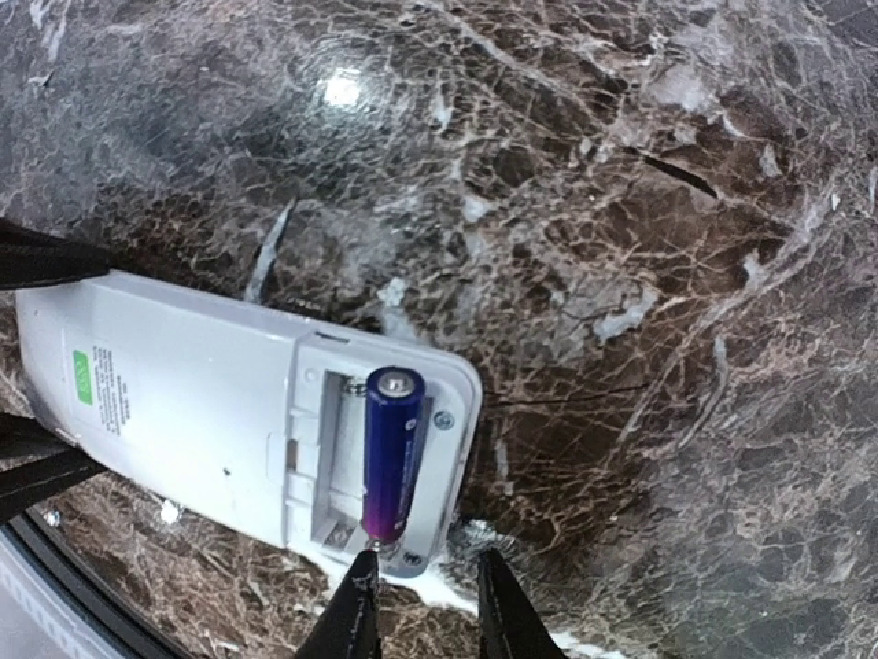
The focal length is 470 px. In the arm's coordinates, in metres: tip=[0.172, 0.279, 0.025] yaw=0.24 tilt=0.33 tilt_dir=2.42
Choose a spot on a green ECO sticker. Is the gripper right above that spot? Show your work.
Green ECO sticker: pixel (80, 360)
Spot straight below the gripper: (430, 562)
Offset right in the picture: about -0.092 m
Offset up in the picture: about 0.043 m
Picture right, in the arm's axes = (cos(yaw), sin(yaw)) = (cos(0.24), sin(0.24)) = (0.971, 0.238)
Picture up, in the arm's axes = (-sin(yaw), cos(yaw)) = (-0.238, 0.971)
Move = offset right * picture right + offset up * picture up = -0.092 * (0.971, 0.238) + 0.043 * (-0.238, 0.971) = (-0.100, 0.020) m
New position = tip + move = (0.172, 0.279) + (-0.100, 0.020) = (0.072, 0.299) m
Length of the move = sqrt((-0.100)^2 + 0.020^2) = 0.102 m
Lined up (within 0.02 m)? 0.102 >= 0.02, so no
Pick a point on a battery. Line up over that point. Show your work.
Battery: pixel (394, 390)
Spot straight below the gripper: (430, 562)
Offset right in the picture: about -0.004 m
Offset up in the picture: about 0.044 m
Picture right, in the arm's axes = (cos(yaw), sin(yaw)) = (cos(0.24), sin(0.24)) = (0.971, 0.238)
Picture up, in the arm's axes = (-sin(yaw), cos(yaw)) = (-0.238, 0.971)
Move = offset right * picture right + offset up * picture up = -0.004 * (0.971, 0.238) + 0.044 * (-0.238, 0.971) = (-0.014, 0.042) m
New position = tip + move = (0.172, 0.279) + (-0.014, 0.042) = (0.158, 0.321) m
Length of the move = sqrt((-0.014)^2 + 0.042^2) = 0.044 m
Lined up before the move (within 0.02 m)? 0.044 >= 0.02, so no
